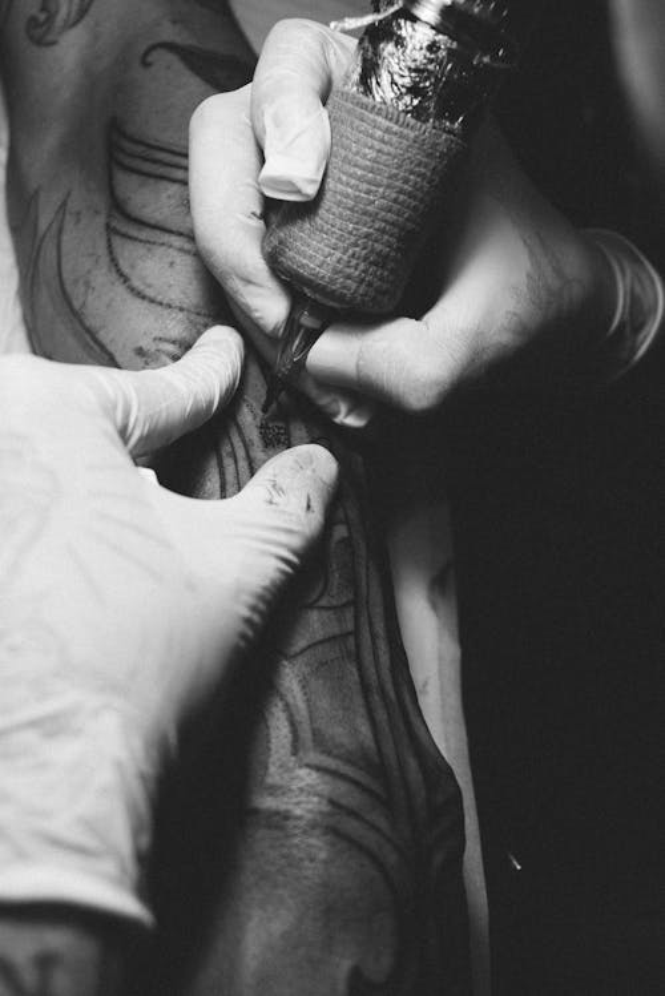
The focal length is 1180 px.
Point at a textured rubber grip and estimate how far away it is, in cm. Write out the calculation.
Position in the image: (365, 206)
Edges: (317, 299), (410, 119)
Size in the image = sqrt((410 - 317)^2 + (299 - 119)^2) = 203 px
True size ≈ 5.8 cm
Depth = focal length * true size / size in the image = 1180 * 5.8 / 203 = 33.7 cm
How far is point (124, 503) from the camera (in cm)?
31.6
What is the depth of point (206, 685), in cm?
31.7
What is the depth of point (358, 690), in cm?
36.8
